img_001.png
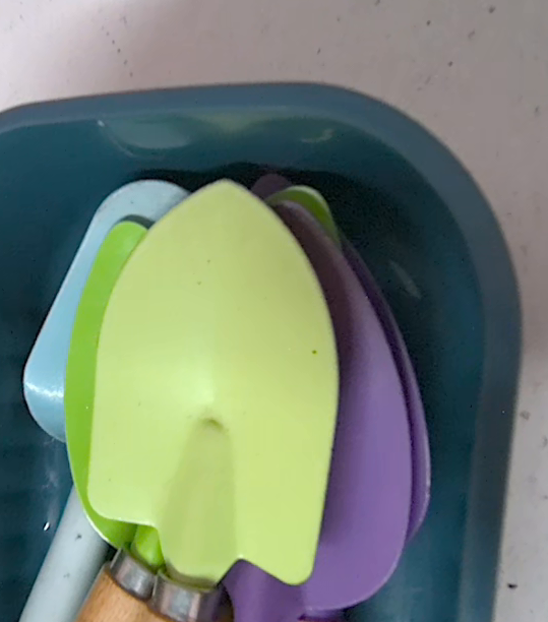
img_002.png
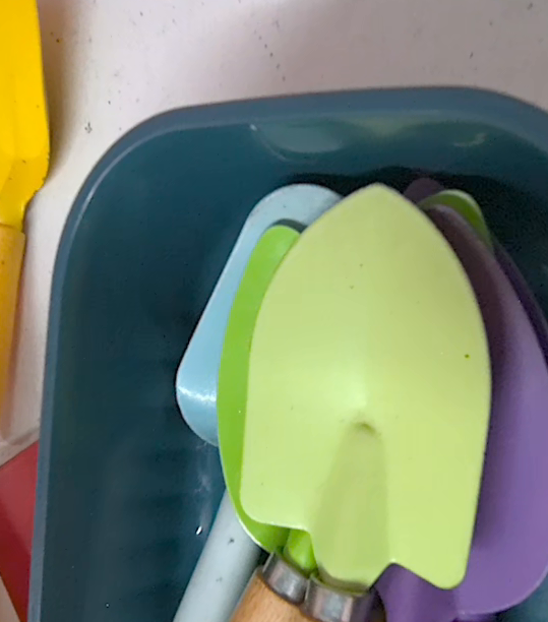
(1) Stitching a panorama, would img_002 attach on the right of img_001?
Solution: No.
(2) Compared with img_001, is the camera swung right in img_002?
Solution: No.
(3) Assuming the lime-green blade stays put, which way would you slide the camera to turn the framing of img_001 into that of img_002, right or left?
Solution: Left.
